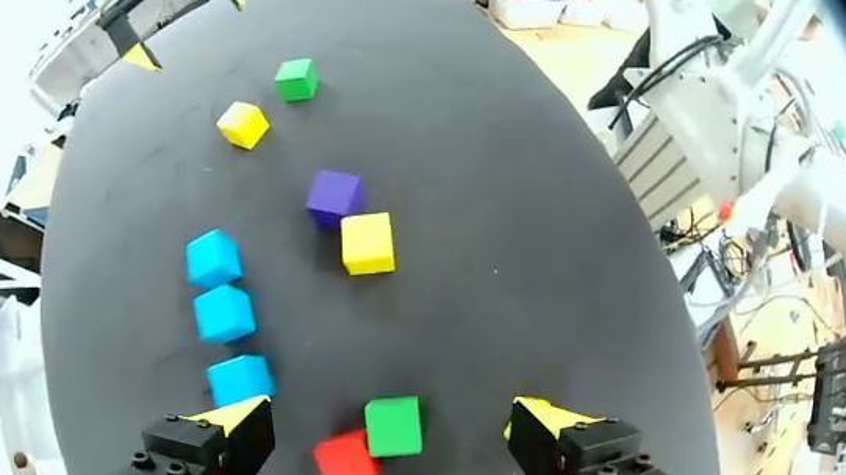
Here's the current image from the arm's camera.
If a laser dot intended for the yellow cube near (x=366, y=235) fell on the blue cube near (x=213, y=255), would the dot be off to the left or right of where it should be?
left
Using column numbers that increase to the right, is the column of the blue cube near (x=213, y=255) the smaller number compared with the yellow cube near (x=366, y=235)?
yes
